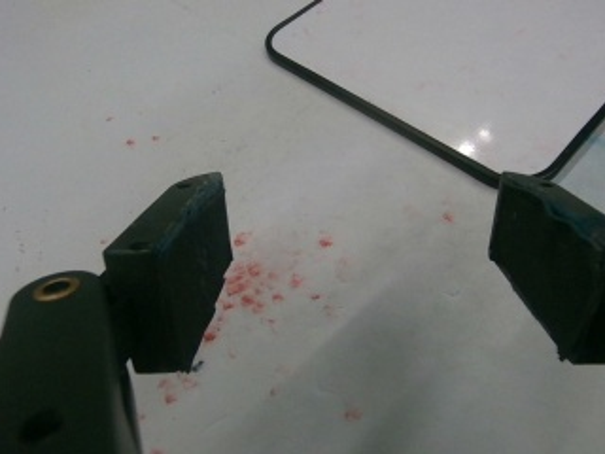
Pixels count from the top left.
the depth at the point at (144, 148)?
Answer:
196 mm.
Which is the more distant of the point at (252, 419) and the point at (556, 250)?
Answer:
The point at (252, 419).
Give me the range from the camera to the point at (348, 280).
Answer:
141 mm.
